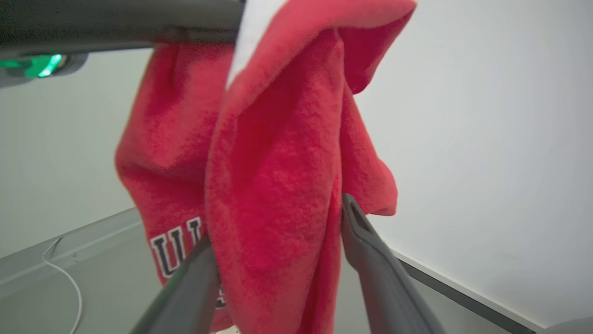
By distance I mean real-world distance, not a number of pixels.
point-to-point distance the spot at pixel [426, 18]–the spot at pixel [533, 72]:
0.244 meters
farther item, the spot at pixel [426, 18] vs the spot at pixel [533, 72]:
The spot at pixel [426, 18]
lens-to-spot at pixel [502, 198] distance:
0.510 meters
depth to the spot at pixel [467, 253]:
0.601 meters
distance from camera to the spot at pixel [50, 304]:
0.559 meters
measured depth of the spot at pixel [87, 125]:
0.646 meters
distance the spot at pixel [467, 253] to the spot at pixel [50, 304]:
1.135 meters
